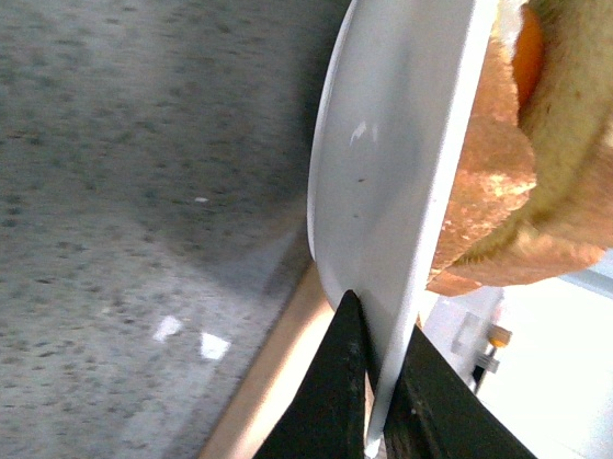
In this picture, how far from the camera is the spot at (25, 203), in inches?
Approx. 3.7 inches.

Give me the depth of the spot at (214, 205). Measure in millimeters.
Approx. 135 millimeters.

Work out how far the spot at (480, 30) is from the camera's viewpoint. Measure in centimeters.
Approx. 6.1 centimeters.

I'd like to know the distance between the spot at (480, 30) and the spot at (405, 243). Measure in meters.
Approx. 0.034 meters.

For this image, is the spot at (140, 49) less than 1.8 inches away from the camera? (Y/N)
N.

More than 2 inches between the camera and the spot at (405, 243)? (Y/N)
Y.

